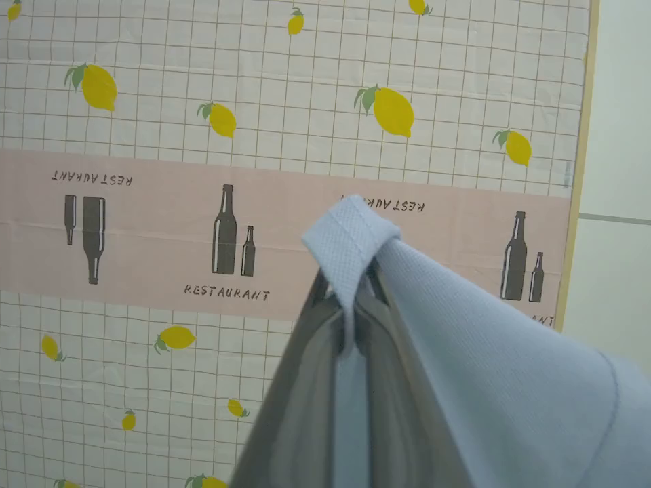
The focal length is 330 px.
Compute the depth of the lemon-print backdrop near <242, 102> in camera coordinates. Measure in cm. 63.5 cm.
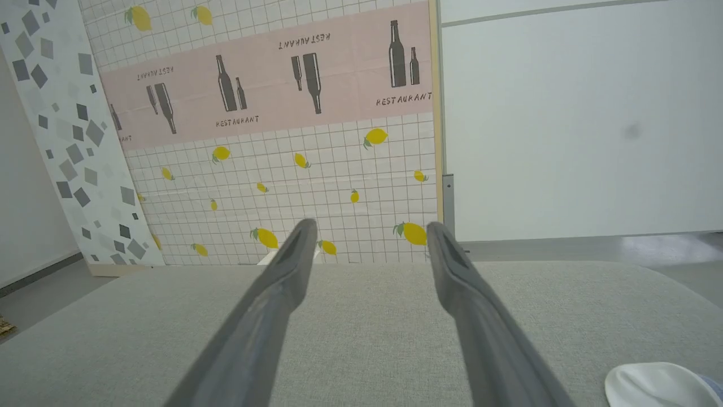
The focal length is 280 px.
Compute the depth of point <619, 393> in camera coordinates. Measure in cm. 23.2 cm.
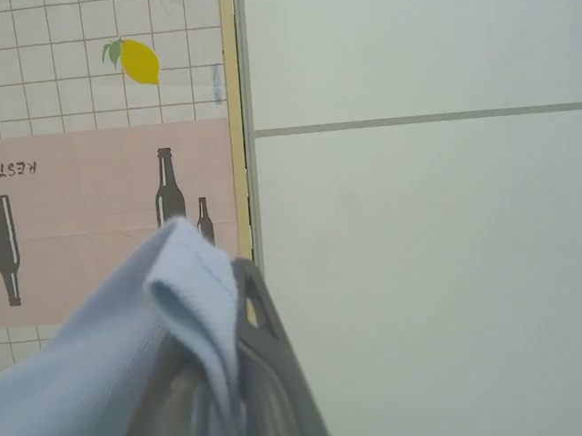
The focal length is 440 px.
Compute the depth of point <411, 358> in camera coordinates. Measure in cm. 95.2 cm.
